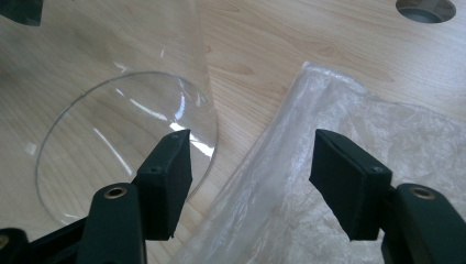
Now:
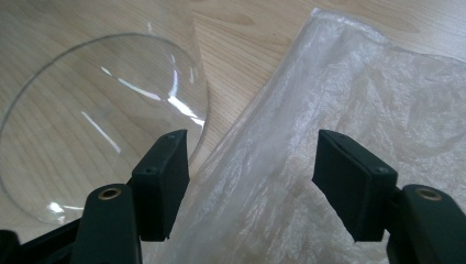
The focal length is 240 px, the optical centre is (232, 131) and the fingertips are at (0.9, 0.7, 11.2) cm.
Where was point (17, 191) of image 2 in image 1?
[53, 205]
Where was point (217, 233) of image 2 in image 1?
[227, 263]
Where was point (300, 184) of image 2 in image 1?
[297, 218]
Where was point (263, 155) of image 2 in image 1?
[265, 193]
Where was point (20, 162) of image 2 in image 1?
[55, 181]
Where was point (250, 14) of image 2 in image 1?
[249, 65]
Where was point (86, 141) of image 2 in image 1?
[109, 165]
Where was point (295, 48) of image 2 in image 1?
[289, 98]
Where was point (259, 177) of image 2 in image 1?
[263, 213]
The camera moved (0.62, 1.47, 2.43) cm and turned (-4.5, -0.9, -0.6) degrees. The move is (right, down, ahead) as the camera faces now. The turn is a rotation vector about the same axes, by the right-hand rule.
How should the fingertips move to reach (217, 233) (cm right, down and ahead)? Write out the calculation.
Match in image 1: (227, 263)
Lens distortion: small
Corrected for the turn = (227, 263) rotated by (4.5, 0.9, 0.6) degrees = (230, 239)
Parallax in x = 230 - 217 = 13 px
Pixels from centre = 230 - 232 = -2 px
Depth = (focal length * move right - pixels from centre * move ahead) / parallax = (240 * 0.62 - (-2) * 2.43) / 13 = (148.8 - (-4.86)) / 13 = 153.66 / 13 = 11.8 cm
Right of the camera = (x - centre x) * depth / focal length = (217 - 232) * 11.8 / 240 = -0.7 cm
Down from the camera = (y - centre y) * depth / focal length = (233 - 131) * 11.8 / 240 = 5.0 cm
From the fingertips = (right, down, depth) - fingertips = (-0.7, 5.0, 11.8) - (0.9, 0.7, 11.2) = (-1.6, 4.3, 0.6) cm
Between the fingers? no
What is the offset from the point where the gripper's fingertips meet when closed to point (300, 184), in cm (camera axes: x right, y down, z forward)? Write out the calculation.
Match in image 1: (297, 218)
Lens distortion: small, but there's too little parallax to triangulate reliably
Depth ≈ 12.5 cm
Right of the camera = (x - centre x) * depth / focal length = (300 - 232) * 12.5 / 240 = 3.5 cm
Down from the camera = (y - centre y) * depth / focal length = (184 - 131) * 12.5 / 240 = 2.8 cm
From the fingertips = (right, down, depth) - fingertips = (3.5, 2.8, 12.5) - (0.9, 0.7, 11.2) = (2.6, 2.1, 1.3) cm
Between the fingers? no
